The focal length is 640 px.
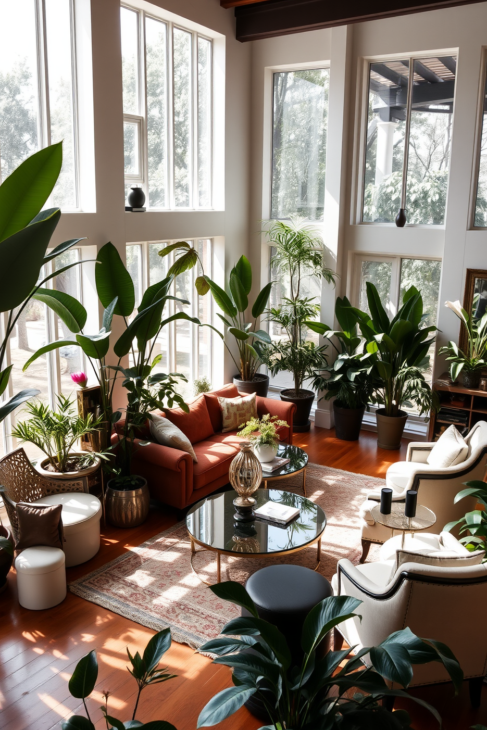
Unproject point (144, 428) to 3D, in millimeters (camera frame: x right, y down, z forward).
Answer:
(-921, 590, 5914)

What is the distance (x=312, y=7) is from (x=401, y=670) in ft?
21.8

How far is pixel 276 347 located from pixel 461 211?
2631 millimetres

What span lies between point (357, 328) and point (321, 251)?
1.08 meters

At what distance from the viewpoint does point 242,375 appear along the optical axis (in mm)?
8002

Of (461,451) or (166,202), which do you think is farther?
(166,202)

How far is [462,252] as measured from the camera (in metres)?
7.12

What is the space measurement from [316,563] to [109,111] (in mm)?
4398

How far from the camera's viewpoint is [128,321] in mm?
6729

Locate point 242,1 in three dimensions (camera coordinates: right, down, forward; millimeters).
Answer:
(-6, -4083, 7132)

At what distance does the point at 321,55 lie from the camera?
759cm

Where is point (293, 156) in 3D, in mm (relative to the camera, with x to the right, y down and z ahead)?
(648, -2705, 8246)

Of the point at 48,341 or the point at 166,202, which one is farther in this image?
the point at 166,202

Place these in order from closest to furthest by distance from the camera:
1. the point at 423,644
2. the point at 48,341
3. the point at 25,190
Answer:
the point at 423,644 < the point at 25,190 < the point at 48,341

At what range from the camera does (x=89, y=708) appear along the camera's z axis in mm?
3516

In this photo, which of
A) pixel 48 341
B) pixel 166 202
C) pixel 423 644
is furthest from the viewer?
pixel 166 202

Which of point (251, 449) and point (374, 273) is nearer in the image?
point (251, 449)

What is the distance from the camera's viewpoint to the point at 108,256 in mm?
5435

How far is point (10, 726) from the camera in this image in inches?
133

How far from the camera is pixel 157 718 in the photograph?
3383 mm

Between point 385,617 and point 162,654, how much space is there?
5.04ft

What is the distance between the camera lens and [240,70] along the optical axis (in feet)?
26.0

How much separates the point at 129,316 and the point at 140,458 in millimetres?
1419
